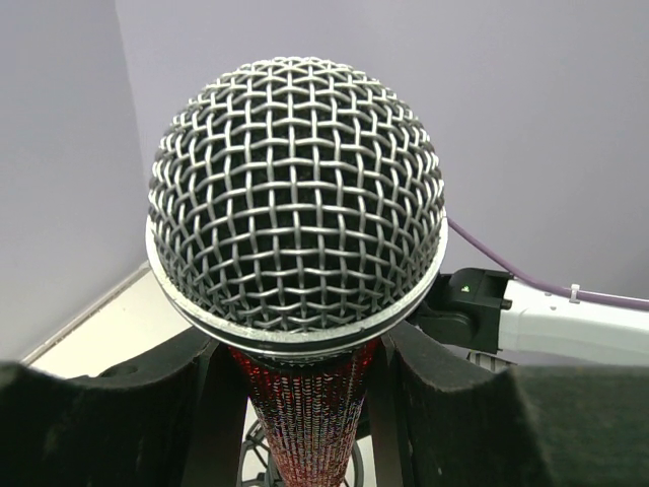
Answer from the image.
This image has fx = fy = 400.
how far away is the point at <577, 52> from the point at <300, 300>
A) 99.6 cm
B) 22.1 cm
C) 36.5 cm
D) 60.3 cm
D

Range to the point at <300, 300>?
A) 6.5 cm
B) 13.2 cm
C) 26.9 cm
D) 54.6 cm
A

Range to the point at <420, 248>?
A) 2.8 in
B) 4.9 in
A

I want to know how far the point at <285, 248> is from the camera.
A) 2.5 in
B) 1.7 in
A

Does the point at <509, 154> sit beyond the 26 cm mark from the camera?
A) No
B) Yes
B

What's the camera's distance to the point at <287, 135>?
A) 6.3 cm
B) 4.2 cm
A

